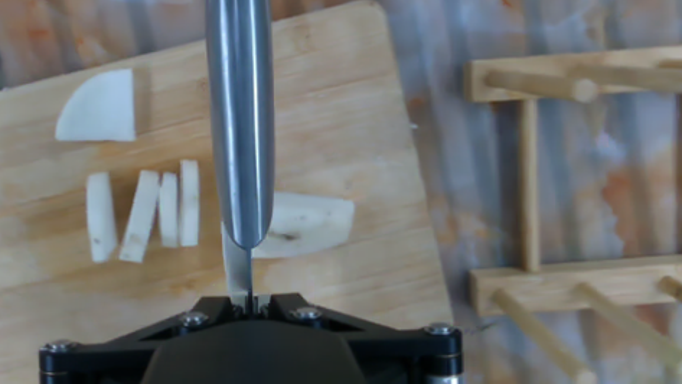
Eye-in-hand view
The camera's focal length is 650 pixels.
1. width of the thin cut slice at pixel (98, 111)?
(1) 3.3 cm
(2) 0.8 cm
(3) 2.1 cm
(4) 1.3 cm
1
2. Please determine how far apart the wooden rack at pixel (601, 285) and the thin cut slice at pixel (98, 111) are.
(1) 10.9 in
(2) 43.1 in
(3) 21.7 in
1
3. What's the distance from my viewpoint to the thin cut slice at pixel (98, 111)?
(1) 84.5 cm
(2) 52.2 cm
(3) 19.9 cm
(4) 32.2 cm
4
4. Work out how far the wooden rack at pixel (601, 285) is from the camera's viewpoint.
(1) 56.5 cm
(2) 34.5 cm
2
